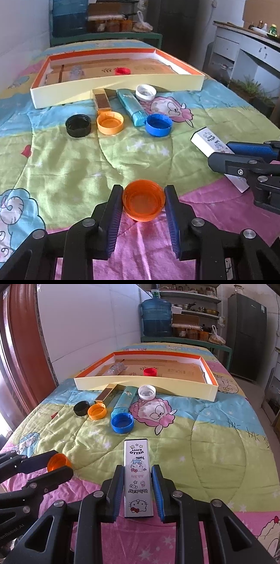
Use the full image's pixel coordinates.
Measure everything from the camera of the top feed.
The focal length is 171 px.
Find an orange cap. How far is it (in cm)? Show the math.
Location: (144, 200)
Edges: (143, 179), (143, 222)
Apparent size = 222 − 179 = 43 px
Real size ≈ 3.1 cm
Distance from the camera = focal length × real size ÷ apparent size = 171 × 3.1 ÷ 43 = 12.3 cm
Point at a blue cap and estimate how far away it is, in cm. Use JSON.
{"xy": [158, 125], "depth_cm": 20.3}
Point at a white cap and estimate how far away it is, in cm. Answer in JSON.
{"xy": [145, 92], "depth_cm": 26.1}
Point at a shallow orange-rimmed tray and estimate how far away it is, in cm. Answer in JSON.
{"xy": [117, 82], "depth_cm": 24.1}
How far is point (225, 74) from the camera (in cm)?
146.2
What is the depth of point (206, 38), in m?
1.958
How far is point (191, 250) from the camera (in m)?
0.062
